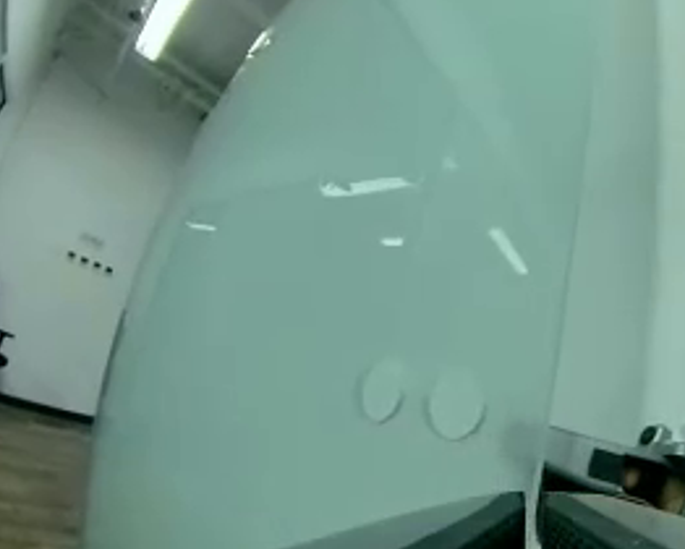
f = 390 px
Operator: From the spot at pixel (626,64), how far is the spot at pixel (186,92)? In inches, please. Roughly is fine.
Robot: 172 inches
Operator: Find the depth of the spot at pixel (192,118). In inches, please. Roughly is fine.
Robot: 173 inches
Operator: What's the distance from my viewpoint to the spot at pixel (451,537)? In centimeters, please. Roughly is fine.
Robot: 8 centimeters
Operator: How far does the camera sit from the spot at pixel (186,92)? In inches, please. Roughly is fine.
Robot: 161 inches
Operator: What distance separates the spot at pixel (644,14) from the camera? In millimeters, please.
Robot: 485 millimeters
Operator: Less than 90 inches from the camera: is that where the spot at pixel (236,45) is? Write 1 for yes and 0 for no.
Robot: 0
